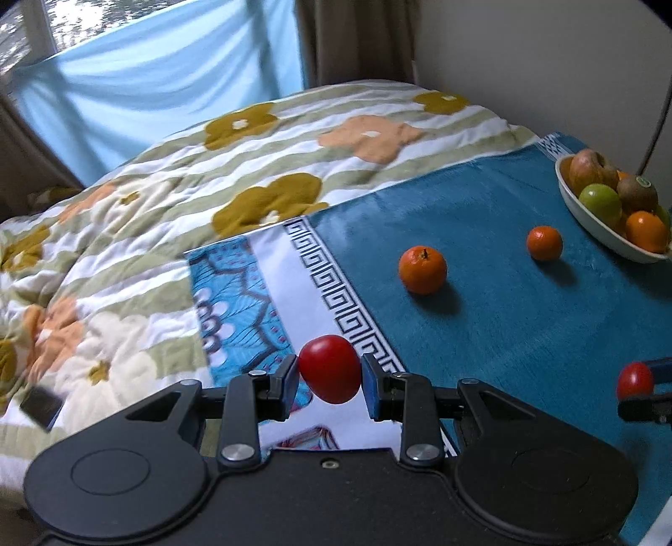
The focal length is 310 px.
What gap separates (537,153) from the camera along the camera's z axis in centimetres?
37.9

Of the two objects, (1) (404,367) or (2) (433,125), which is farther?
(2) (433,125)

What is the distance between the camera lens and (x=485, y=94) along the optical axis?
0.975 meters

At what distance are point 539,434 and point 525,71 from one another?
4.098 ft

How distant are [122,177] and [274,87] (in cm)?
87.1

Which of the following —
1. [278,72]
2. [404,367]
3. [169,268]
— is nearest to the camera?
[404,367]

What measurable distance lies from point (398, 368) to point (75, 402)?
0.563 metres

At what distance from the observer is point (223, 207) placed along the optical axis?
2.243 feet

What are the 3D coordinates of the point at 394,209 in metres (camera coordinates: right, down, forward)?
(0.066, -0.085, 0.314)

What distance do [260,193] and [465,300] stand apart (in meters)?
0.562

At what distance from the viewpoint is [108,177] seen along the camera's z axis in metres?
0.875

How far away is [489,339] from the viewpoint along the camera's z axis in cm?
21.5

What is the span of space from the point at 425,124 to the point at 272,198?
21.56 inches

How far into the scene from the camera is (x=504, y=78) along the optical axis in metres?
0.848

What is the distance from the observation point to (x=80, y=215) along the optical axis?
71.0 centimetres

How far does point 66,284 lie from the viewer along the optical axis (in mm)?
601

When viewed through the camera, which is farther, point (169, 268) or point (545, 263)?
point (169, 268)

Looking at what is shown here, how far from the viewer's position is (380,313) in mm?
241

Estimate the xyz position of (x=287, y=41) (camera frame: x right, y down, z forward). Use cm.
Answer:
(-20.6, -118.6, 112.3)

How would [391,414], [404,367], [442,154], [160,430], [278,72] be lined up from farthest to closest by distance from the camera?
[278,72] > [442,154] > [404,367] > [391,414] > [160,430]

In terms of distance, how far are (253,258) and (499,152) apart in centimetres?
76.0

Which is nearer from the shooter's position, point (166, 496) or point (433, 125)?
point (166, 496)

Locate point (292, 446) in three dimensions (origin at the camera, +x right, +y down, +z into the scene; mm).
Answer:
(-25, 100, 184)
